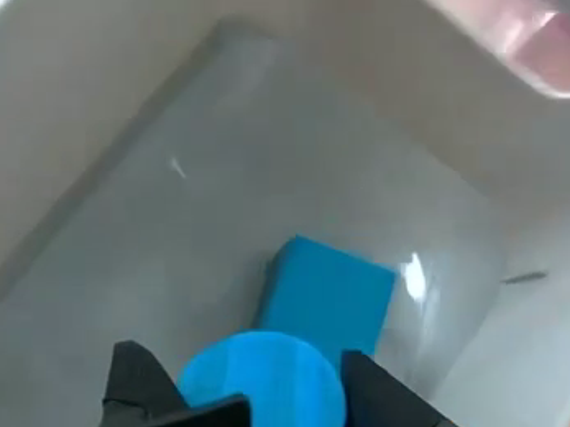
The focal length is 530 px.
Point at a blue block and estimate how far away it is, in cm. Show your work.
Location: (329, 289)
Endpoints: (266, 283), (382, 326)
Apparent size = √((382 - 266)² + (326 - 283)²) = 124 px
Actual size ≈ 3.2 cm
Distance = focal length · actual size / apparent size = 530 · 3.2 / 124 = 13.7 cm
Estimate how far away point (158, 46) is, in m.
0.143
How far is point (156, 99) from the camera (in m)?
0.162
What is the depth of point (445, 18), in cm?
13.4
